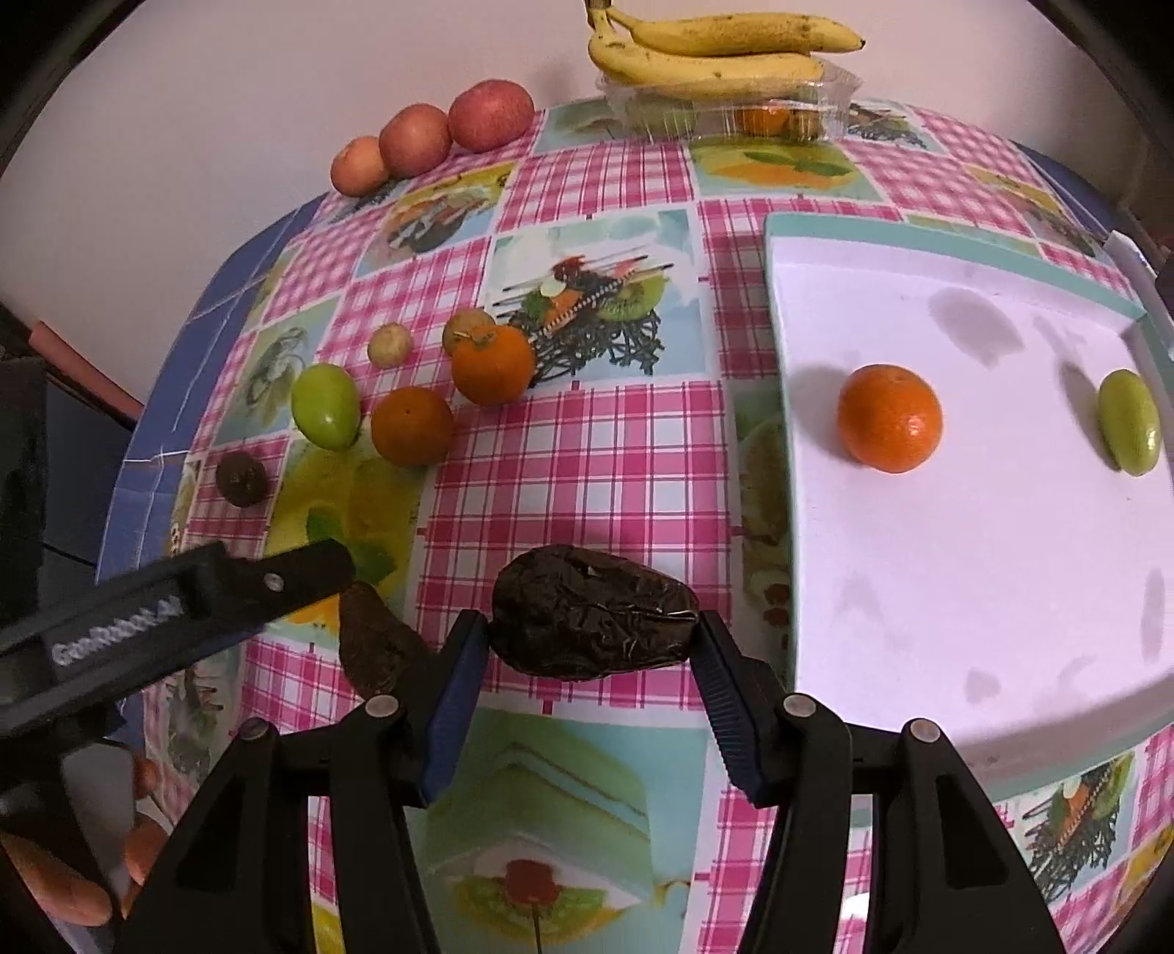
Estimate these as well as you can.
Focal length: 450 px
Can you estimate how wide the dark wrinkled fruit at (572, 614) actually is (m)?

0.032 meters

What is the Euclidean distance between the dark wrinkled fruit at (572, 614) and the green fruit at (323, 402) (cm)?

17.2 centimeters

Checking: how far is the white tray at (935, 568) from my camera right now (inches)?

4.8 inches

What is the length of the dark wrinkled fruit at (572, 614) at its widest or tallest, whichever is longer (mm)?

49 millimeters

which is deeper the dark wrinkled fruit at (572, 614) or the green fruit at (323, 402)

the green fruit

